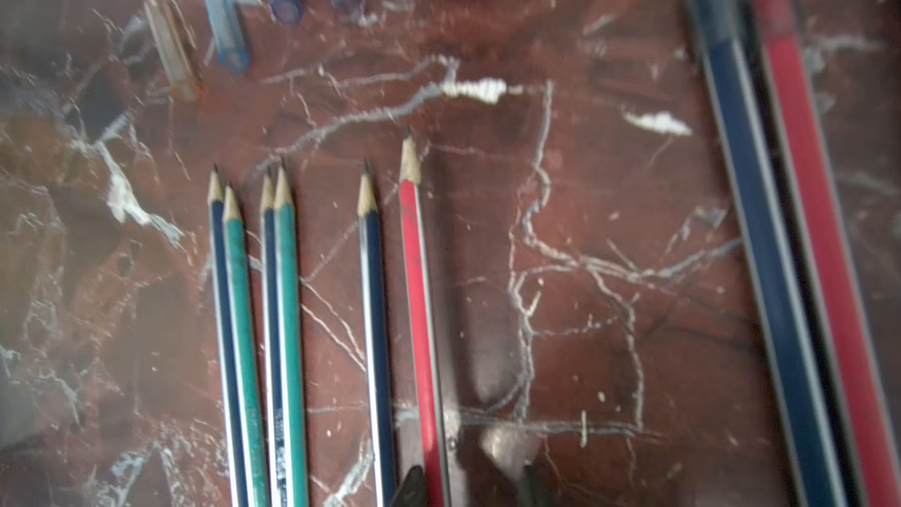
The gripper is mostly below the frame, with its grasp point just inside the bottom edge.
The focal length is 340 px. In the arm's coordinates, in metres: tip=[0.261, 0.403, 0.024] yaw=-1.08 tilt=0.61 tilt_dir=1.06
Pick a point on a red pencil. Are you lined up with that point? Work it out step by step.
Red pencil: pixel (854, 374)
Where the gripper would land if lowered straight down: (484, 467)
Offset right in the image ≈ 0.085 m
Offset up in the image ≈ 0.034 m
Image right, in the arm's axes = (cos(yaw), sin(yaw)) = (cos(-1.08), sin(-1.08)) = (0.471, -0.882)
Image up, in the arm's axes = (-sin(yaw), cos(yaw)) = (0.882, 0.471)
Move = offset right × image right + offset up × image up = 0.085 × (0.471, -0.882) + 0.034 × (0.882, 0.471) = (0.070, -0.059) m
Goal = tip + move = (0.261, 0.403) + (0.070, -0.059) = (0.331, 0.344) m
Distance to move = √(0.070² + (-0.059)²) = 0.092 m
Lined up (within 0.02 m)? 0.092 ≥ 0.02, so no
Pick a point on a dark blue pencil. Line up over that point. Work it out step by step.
Dark blue pencil: pixel (741, 98)
Where the gripper would land if lowered straight down: (484, 467)
Offset right in the image ≈ 0.065 m
Offset up in the image ≈ 0.091 m
Image right, in the arm's axes = (cos(yaw), sin(yaw)) = (cos(-1.08), sin(-1.08)) = (0.471, -0.882)
Image up, in the arm's axes = (-sin(yaw), cos(yaw)) = (0.882, 0.471)
Move = offset right × image right + offset up × image up = 0.065 × (0.471, -0.882) + 0.091 × (0.882, 0.471) = (0.111, -0.014) m
Goal = tip + move = (0.261, 0.403) + (0.111, -0.014) = (0.372, 0.389) m
Distance to move = √(0.111² + (-0.014)²) = 0.112 m
Already lined up (within 0.02 m)? 0.112 ≥ 0.02, so no
